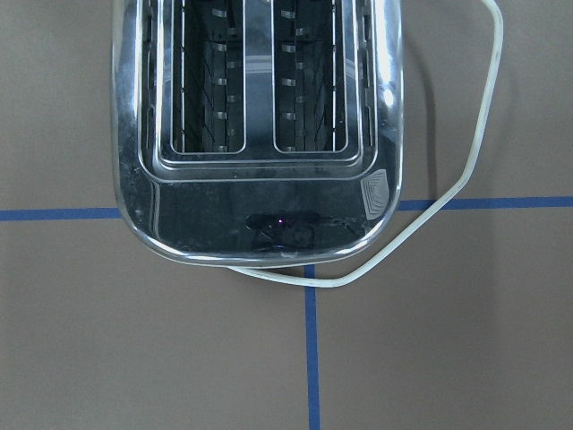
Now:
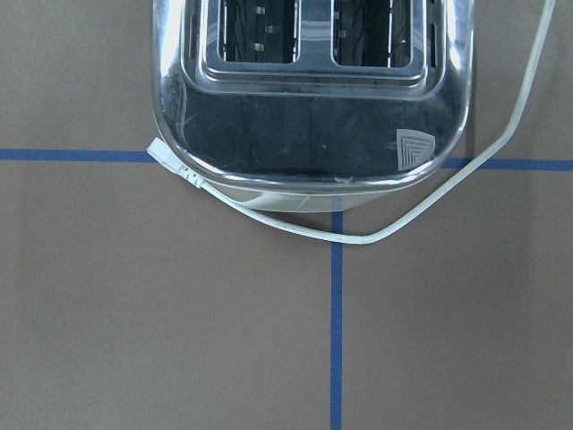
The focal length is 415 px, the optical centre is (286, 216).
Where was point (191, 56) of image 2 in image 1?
[148, 147]
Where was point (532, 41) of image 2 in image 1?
[486, 86]
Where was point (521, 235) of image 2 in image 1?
[485, 271]
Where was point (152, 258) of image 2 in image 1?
[134, 309]
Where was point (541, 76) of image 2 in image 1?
[496, 119]
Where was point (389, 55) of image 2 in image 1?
[334, 130]
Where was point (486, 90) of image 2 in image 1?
[445, 135]
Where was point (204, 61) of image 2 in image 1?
[159, 153]
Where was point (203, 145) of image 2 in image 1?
[161, 230]
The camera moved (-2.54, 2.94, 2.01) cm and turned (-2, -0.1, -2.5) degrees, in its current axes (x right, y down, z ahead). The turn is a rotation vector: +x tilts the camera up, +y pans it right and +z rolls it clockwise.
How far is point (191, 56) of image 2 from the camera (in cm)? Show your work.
In image 1: (148, 147)
Lens distortion: small
Without the rotation = (148, 147) rotated by (2, 0.1, 2.5) degrees = (151, 126)
Shift in y = 126 - 56 = 70 px
Pixels from centre = 126 - 216 = -90 px
Depth = (focal length * move down - pixels from centre * move ahead) / shift = (415 * 2.94 - (-90) * 2.01) / 70 = (1220.1 - (-180.9)) / 70 = 1401 / 70 = 20.0 cm
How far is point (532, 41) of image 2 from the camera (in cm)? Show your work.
In image 1: (486, 86)
Lens distortion: small
Without the rotation = (486, 86) rotated by (2, 0.1, 2.5) degrees = (495, 79)
Shift in y = 79 - 41 = 38 px
Pixels from centre = 79 - 216 = -137 px
Depth = (focal length * move down - pixels from centre * move ahead) / shift = (415 * 2.94 - (-137) * 2.01) / 38 = (1220.1 - (-275.37)) / 38 = 1495.47 / 38 = 39.4 cm
